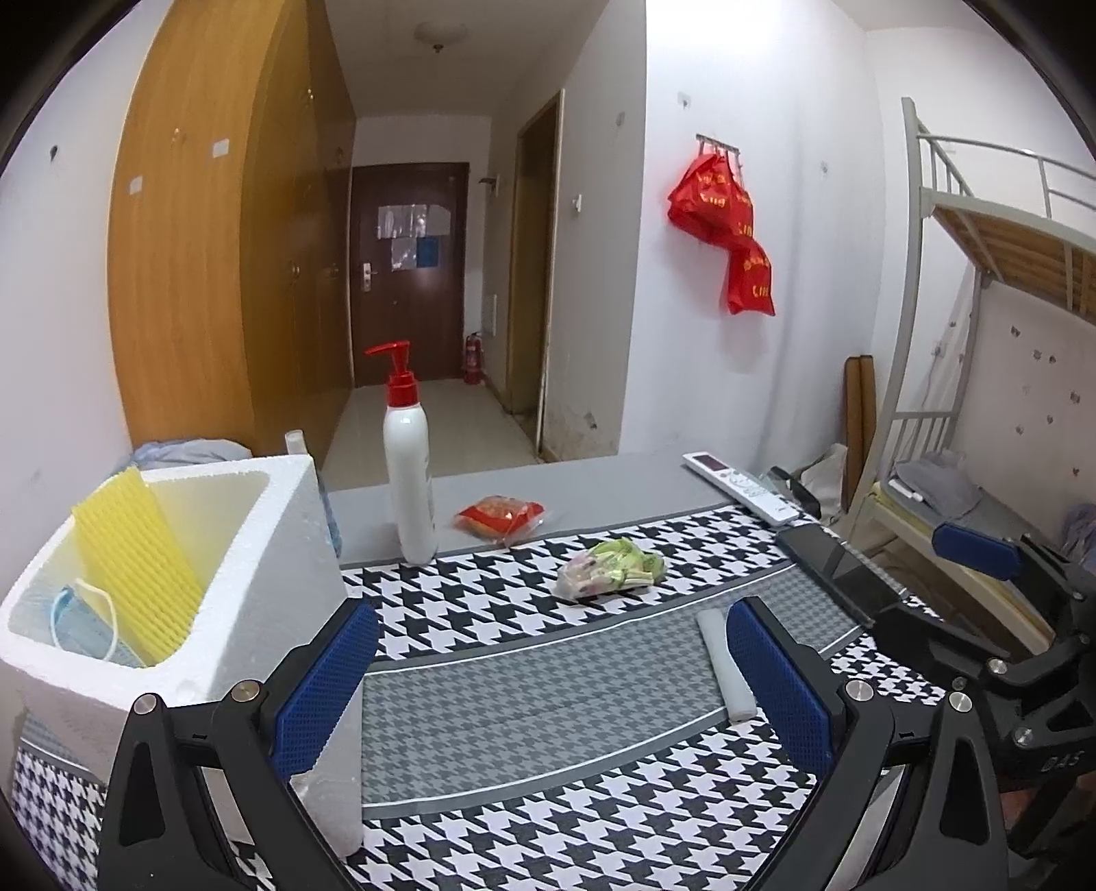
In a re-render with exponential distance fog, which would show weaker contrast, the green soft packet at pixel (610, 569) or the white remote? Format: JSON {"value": "the white remote"}
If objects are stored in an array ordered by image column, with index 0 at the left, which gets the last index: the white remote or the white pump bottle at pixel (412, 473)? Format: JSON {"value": "the white remote"}
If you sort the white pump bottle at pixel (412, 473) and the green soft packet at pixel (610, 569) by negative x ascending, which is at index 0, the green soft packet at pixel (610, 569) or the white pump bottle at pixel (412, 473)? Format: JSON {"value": "the green soft packet"}
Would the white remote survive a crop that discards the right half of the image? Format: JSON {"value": "no"}
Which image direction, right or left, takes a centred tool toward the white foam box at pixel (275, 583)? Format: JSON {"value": "left"}
